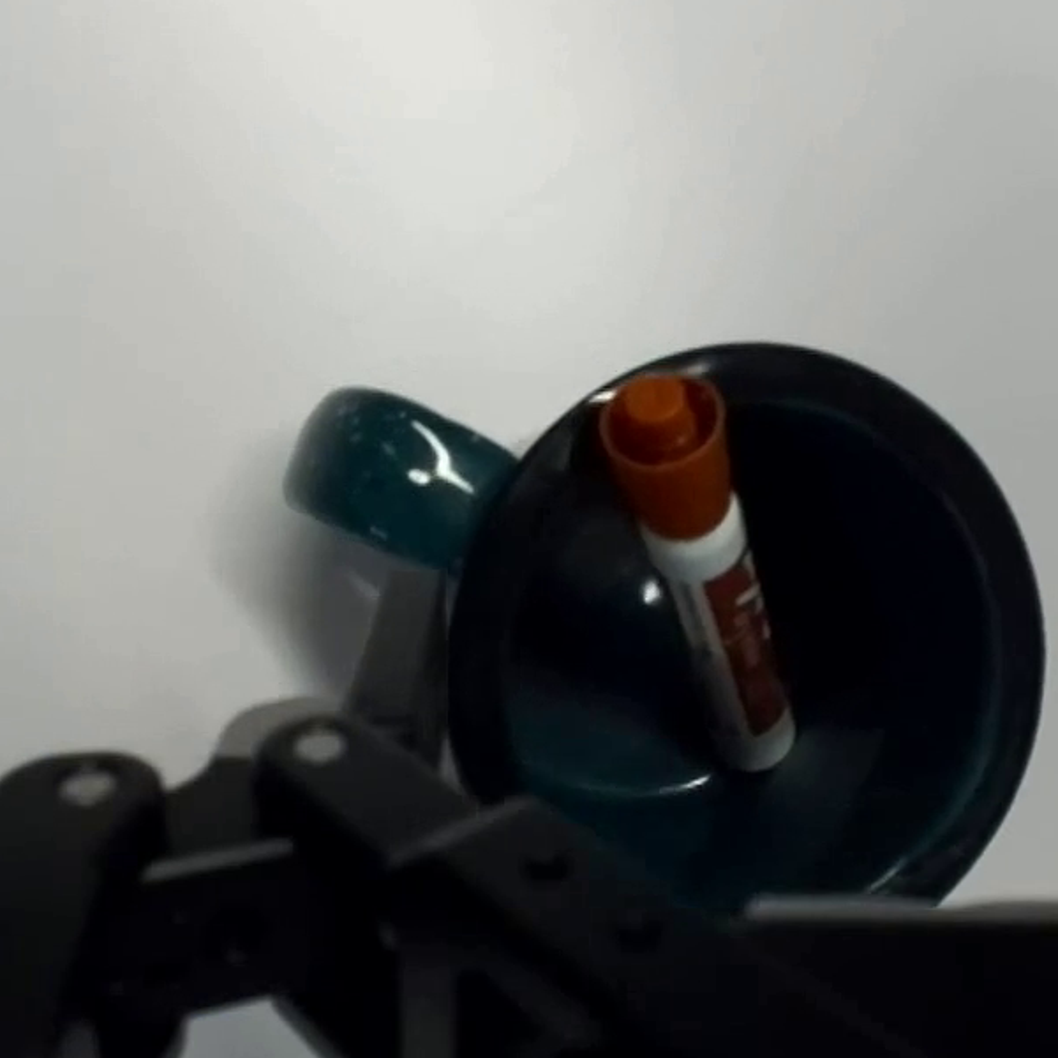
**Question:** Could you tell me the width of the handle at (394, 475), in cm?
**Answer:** 2.5

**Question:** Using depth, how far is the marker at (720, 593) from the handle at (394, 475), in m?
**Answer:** 0.058

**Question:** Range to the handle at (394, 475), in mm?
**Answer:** 217

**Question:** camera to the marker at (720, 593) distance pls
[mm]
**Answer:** 218

